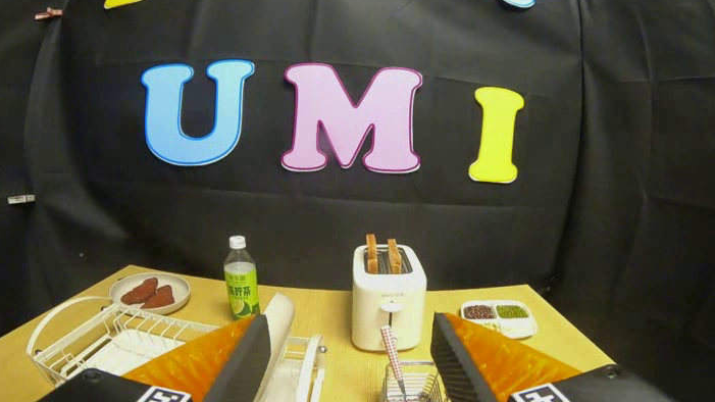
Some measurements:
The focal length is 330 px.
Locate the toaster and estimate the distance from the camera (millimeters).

column 388, row 296, 492 mm

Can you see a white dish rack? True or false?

True

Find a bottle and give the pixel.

column 242, row 281

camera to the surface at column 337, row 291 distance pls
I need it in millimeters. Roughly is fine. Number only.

768

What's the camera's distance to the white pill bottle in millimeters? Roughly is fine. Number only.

No white pill bottle visible

